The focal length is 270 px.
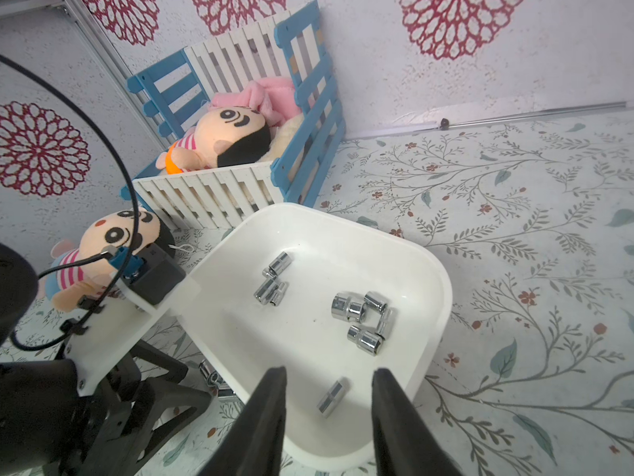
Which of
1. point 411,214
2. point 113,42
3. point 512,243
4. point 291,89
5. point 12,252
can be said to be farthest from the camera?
point 113,42

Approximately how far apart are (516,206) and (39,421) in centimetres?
43.7

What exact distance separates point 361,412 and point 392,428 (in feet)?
0.562

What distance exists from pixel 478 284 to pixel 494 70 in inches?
14.75

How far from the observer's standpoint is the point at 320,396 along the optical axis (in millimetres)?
235

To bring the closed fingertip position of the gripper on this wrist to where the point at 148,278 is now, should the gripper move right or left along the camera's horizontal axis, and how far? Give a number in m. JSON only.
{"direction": "left", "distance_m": 0.126}

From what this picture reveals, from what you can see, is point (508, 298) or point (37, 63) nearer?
point (508, 298)

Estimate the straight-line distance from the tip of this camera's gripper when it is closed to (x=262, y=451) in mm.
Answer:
33

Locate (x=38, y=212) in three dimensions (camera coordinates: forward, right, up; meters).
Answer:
(0.569, -0.573, 0.049)

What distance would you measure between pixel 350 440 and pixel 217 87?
0.628 meters

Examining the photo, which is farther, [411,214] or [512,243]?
[411,214]

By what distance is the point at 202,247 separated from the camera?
0.445m

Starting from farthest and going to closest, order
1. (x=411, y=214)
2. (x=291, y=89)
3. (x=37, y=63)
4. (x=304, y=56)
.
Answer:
(x=37, y=63) → (x=291, y=89) → (x=304, y=56) → (x=411, y=214)

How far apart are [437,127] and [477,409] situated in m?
0.439

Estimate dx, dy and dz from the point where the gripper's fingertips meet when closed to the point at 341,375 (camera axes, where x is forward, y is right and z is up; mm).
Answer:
(144, 18, -66)

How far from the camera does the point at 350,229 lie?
27.0 centimetres

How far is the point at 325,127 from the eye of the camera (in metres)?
0.472

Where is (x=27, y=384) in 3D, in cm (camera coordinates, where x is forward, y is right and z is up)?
(16.4, -17.0, -8.1)

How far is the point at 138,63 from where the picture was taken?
0.642m

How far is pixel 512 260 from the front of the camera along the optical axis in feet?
0.844

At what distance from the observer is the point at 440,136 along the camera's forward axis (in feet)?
1.432

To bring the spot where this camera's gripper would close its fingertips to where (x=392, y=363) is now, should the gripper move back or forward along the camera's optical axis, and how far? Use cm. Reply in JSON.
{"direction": "forward", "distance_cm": 13.4}

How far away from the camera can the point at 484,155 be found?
37.2 centimetres

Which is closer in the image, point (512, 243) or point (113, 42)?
point (512, 243)

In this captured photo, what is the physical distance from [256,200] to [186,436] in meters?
0.259

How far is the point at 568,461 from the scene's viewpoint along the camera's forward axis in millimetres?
161

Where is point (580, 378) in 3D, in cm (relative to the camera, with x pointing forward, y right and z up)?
(18.4, 18.9, -9.4)
